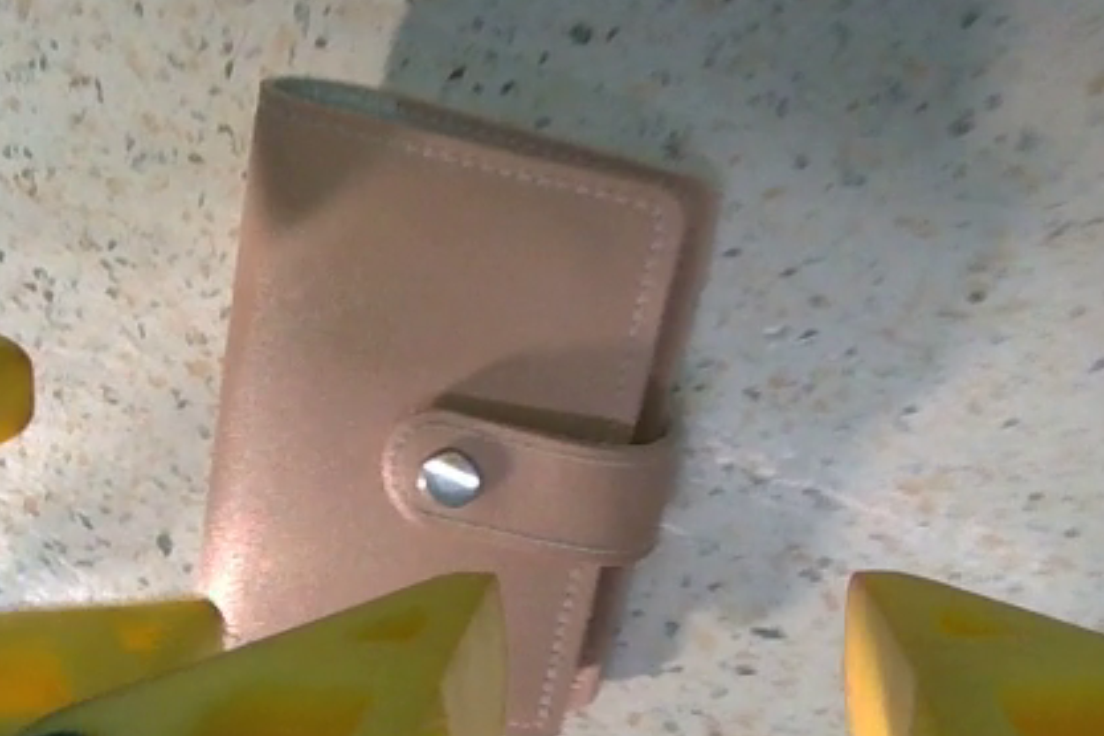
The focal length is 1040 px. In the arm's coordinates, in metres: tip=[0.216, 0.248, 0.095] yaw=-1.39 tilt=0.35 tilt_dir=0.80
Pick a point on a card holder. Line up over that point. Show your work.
Card holder: at (456, 390)
Where the gripper would land: (778, 359)
Gap right in the picture ≈ -0.049 m
Gap up in the picture ≈ -0.001 m
Picture right, in the arm's axes = (cos(yaw), sin(yaw)) = (cos(-1.39), sin(-1.39)) = (0.180, -0.984)
Picture up, in the arm's axes = (-sin(yaw), cos(yaw)) = (0.984, 0.180)
Move = gap right · picture right + gap up · picture up = -0.049 · (0.180, -0.984) + (-0.001) · (0.984, 0.180) = (-0.010, 0.048) m
Goal = tip + move = (0.216, 0.248) + (-0.010, 0.048) = (0.206, 0.296) m
Length of the move = √((-0.010)² + 0.048²) = 0.049 m
Lined up already (within 0.02 m)? 0.049 ≥ 0.02, so no
